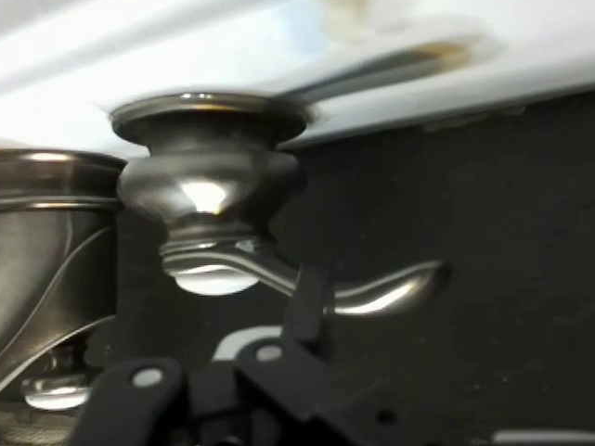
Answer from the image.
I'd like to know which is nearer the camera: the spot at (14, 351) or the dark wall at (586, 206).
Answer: The dark wall at (586, 206)
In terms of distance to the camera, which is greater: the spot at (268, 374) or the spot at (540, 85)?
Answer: The spot at (540, 85)
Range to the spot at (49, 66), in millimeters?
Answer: 185 mm
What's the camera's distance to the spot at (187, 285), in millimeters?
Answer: 224 mm
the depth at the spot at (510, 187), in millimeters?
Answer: 226 mm
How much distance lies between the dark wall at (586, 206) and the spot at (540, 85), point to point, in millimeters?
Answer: 42 mm
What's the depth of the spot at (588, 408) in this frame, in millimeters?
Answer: 207 mm
